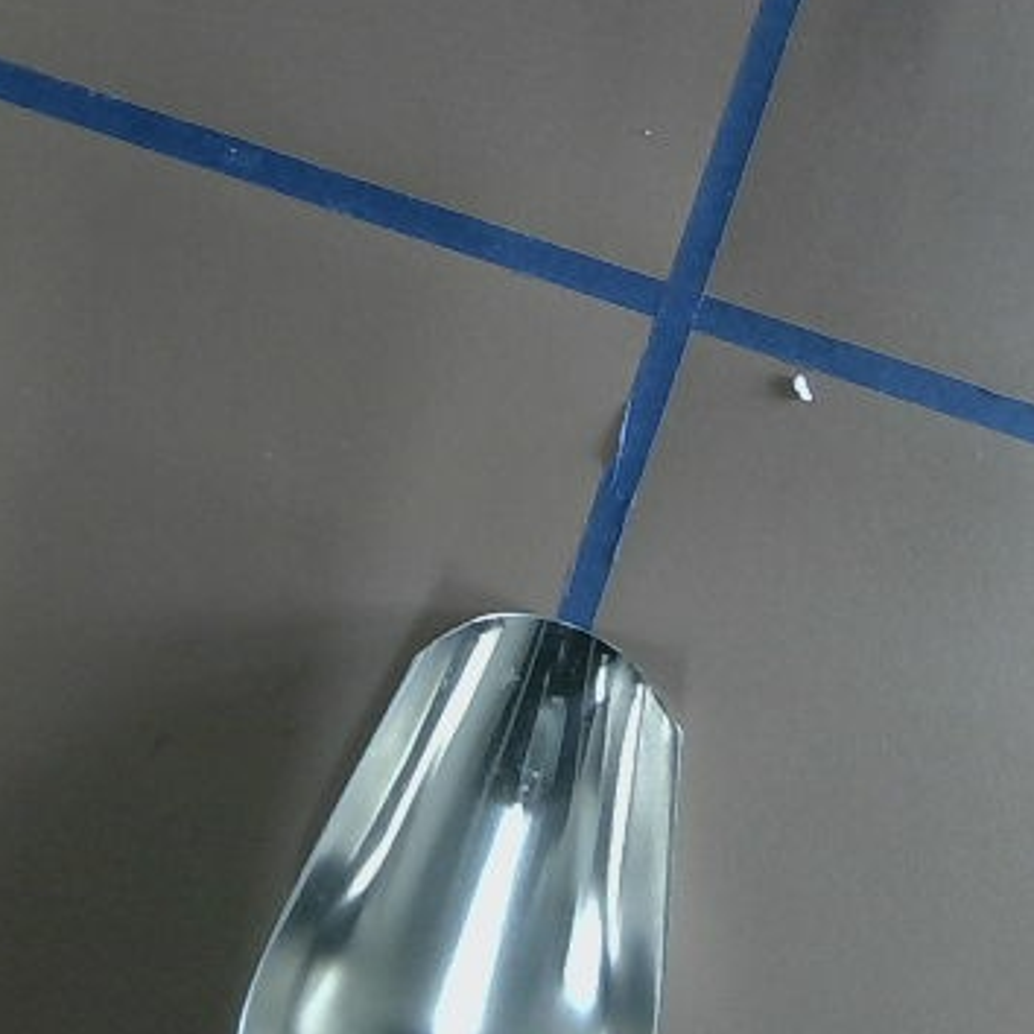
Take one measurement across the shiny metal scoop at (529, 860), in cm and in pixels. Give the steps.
Physical size ≈ 8.8 cm
Edges: (320, 843), (669, 872)
Size in pixels = √((669 - 320)² + (872 - 843)²) = 350 px
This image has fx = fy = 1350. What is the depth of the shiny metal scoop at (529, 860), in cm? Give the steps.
Distance from the camera = focal length · physical size / size in pixels = 1350 · 8.8 / 350 = 33.9 cm
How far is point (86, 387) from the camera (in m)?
0.346
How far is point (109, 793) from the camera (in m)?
0.345
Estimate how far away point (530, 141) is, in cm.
35.5
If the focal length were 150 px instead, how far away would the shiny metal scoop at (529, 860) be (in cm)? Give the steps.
Distance from the camera = focal length · physical size / size in pixels = 150 · 8.8 / 350 = 3.8 cm
